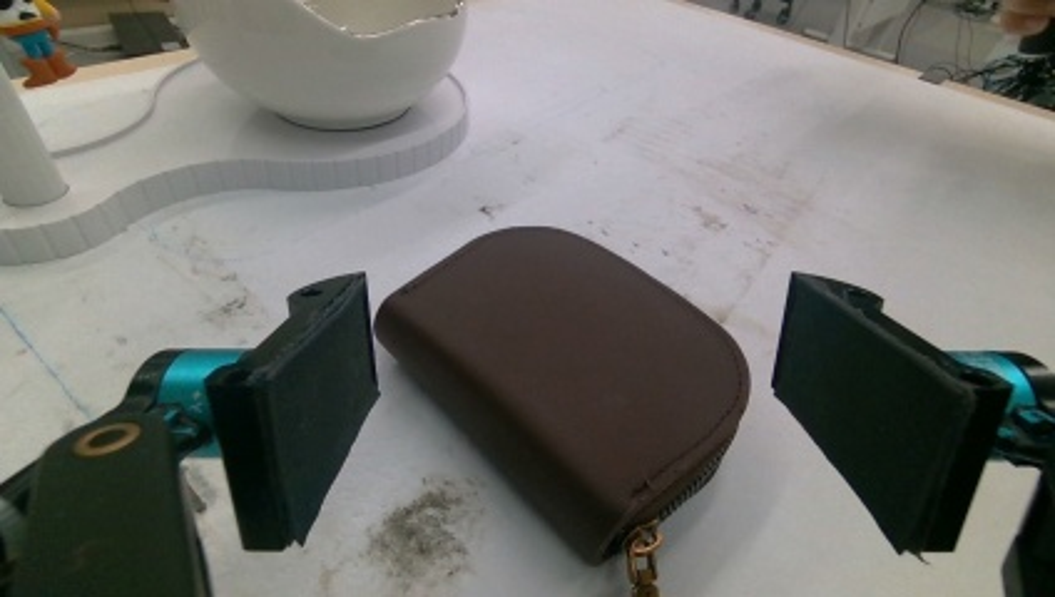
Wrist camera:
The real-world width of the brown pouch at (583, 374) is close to 11 cm.
